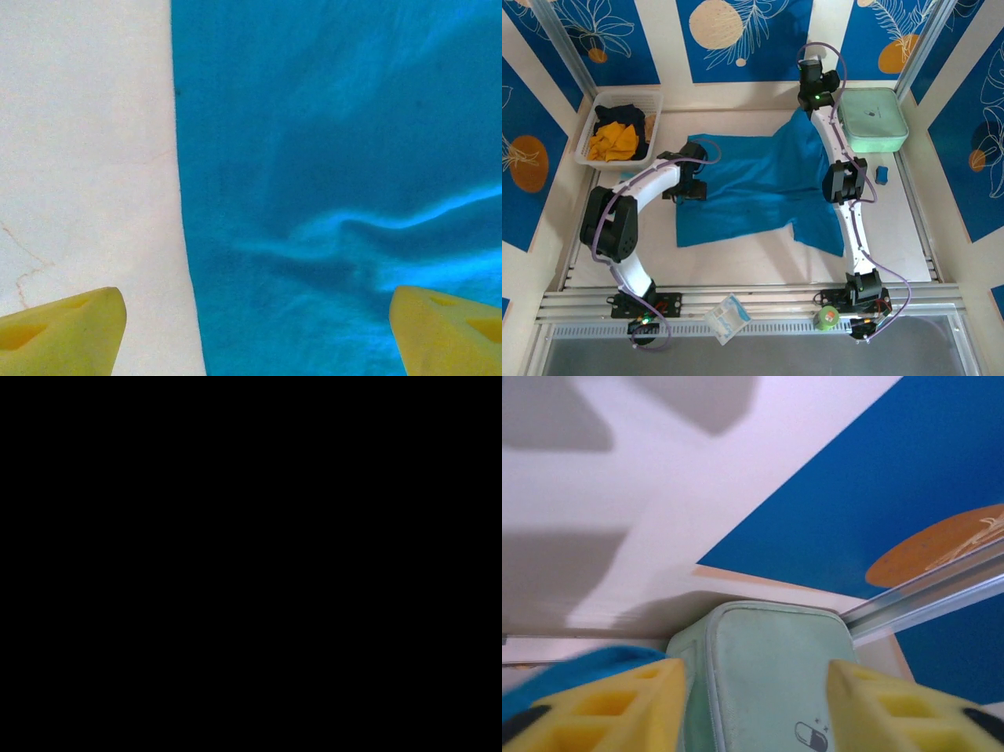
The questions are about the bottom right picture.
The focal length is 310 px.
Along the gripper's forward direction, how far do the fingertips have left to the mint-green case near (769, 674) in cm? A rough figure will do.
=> 14 cm
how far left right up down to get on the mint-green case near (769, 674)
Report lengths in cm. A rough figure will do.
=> 1 cm right, then 14 cm down
